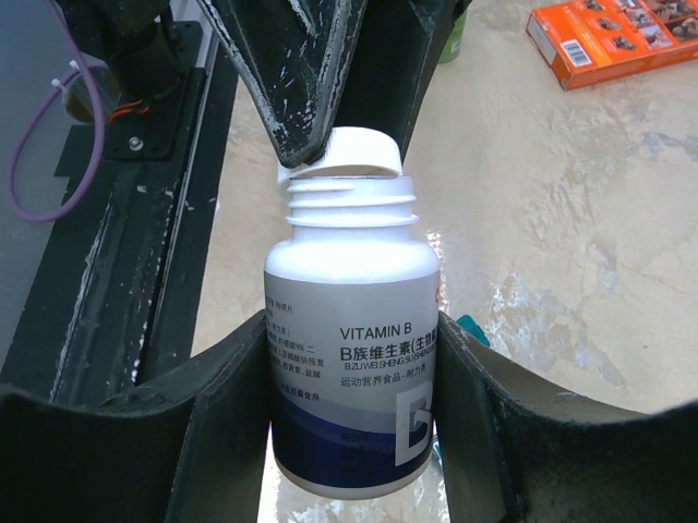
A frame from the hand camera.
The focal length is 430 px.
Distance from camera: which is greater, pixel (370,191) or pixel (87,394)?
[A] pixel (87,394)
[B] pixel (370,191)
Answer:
[A]
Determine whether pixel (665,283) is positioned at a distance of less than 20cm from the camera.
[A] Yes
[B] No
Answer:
[B]
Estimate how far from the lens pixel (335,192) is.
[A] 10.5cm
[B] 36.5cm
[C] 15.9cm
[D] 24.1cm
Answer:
[A]
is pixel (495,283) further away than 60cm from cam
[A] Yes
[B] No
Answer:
[B]
